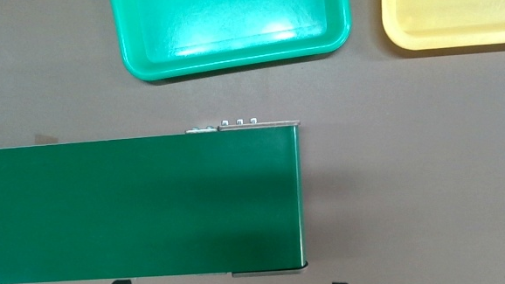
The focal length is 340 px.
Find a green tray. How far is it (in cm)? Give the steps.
Position in the image: (191, 14)
Edges: (114, 18), (349, 18)
Apparent size = 349 - 114 = 235 px
Real size ≈ 25.4 cm
Depth = focal length * real size / apparent size = 340 * 25.4 / 235 = 36.7 cm
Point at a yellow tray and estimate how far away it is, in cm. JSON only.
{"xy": [440, 1], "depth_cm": 37.2}
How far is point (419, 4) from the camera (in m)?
0.373
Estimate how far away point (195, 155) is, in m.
0.340
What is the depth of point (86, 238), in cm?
35.5
